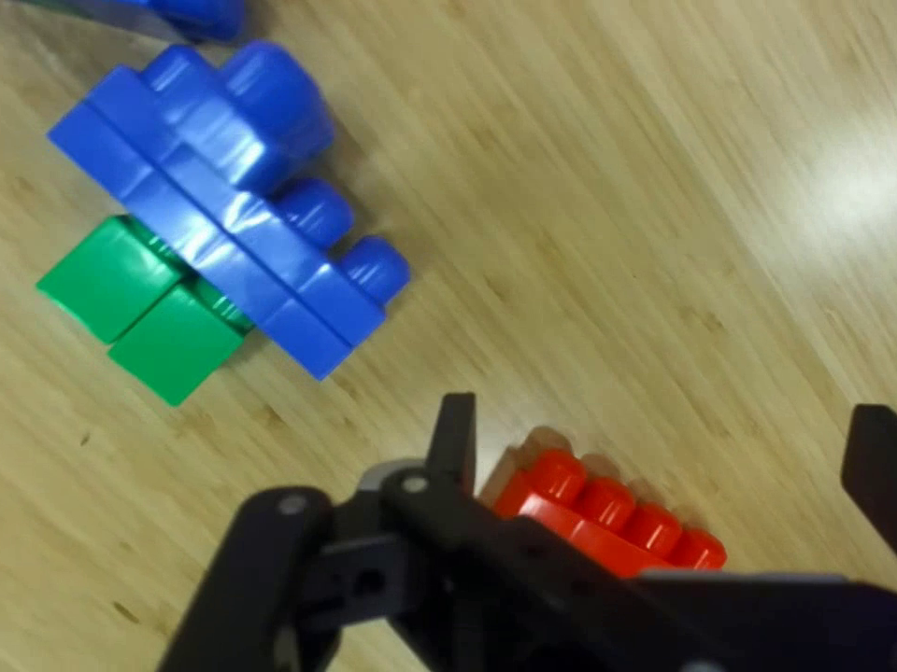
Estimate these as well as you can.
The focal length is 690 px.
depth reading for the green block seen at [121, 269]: 24.2 cm
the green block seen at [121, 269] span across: 3.9 cm
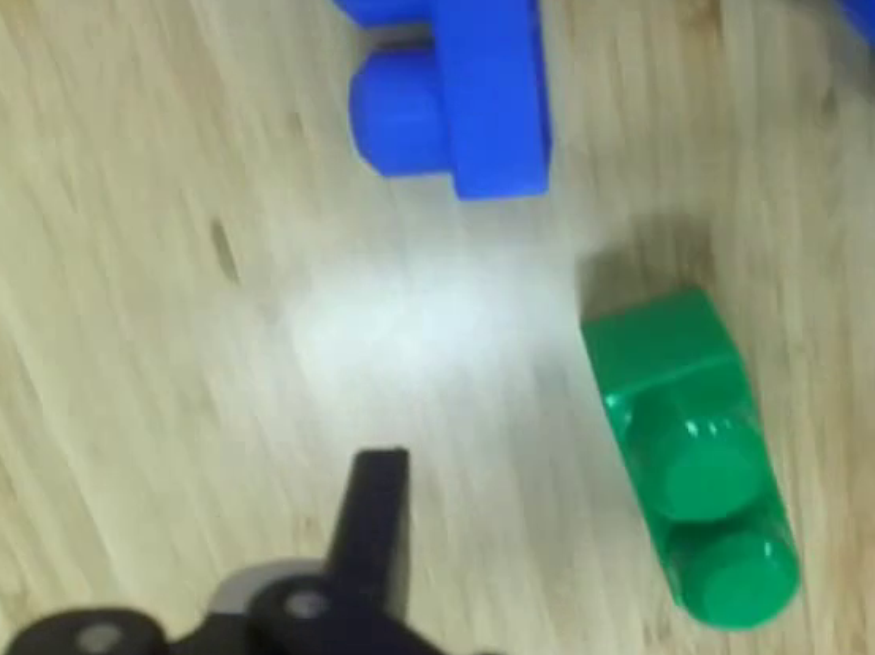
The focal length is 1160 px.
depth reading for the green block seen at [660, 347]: 25.7 cm
